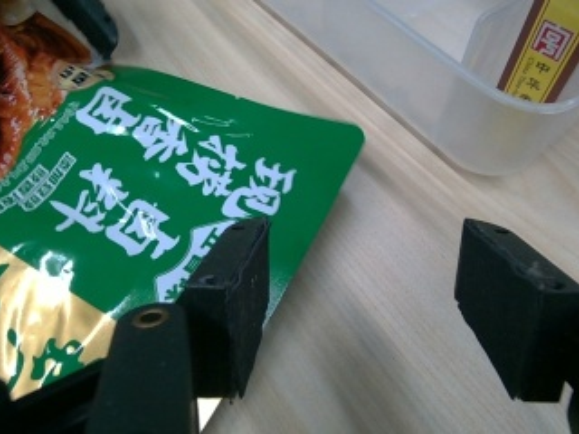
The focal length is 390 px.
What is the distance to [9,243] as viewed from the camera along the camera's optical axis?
0.151 metres

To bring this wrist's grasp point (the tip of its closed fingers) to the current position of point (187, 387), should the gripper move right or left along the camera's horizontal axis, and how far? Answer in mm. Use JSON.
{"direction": "left", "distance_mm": 32}

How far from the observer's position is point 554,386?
70 millimetres

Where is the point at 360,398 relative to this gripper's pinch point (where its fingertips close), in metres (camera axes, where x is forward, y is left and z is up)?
(0.016, -0.004, -0.053)

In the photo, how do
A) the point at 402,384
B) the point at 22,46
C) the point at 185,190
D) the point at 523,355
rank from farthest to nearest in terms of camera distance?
1. the point at 22,46
2. the point at 185,190
3. the point at 402,384
4. the point at 523,355

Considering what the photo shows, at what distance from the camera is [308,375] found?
13.2cm

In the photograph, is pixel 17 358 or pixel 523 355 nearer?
pixel 523 355

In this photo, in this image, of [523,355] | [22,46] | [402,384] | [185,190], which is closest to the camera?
[523,355]

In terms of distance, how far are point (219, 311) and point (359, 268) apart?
0.090 metres

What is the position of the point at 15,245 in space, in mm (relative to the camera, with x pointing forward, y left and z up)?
(150, 98, -10)

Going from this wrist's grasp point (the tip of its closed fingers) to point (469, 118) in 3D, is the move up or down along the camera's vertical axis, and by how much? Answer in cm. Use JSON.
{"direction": "up", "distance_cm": 4.2}

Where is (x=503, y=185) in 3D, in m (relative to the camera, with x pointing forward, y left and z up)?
(0.164, -0.094, 0.014)

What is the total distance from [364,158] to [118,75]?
12.1cm

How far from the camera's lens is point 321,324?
0.140 metres

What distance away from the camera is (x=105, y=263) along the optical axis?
14.7 centimetres

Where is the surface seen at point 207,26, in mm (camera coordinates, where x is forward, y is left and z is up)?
(228, 46, 109)

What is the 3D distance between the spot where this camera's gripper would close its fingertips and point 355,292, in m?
0.041

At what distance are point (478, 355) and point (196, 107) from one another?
0.150 metres

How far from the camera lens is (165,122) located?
6.67 inches

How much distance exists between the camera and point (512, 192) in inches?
6.39

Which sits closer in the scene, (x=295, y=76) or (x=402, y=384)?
(x=402, y=384)

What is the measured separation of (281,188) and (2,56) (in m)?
0.149

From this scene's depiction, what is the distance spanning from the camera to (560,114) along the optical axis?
0.118 meters

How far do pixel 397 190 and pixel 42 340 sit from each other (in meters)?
0.140

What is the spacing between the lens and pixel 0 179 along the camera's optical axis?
165 millimetres

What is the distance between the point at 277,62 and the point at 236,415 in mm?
168

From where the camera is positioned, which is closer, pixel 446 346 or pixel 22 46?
pixel 446 346
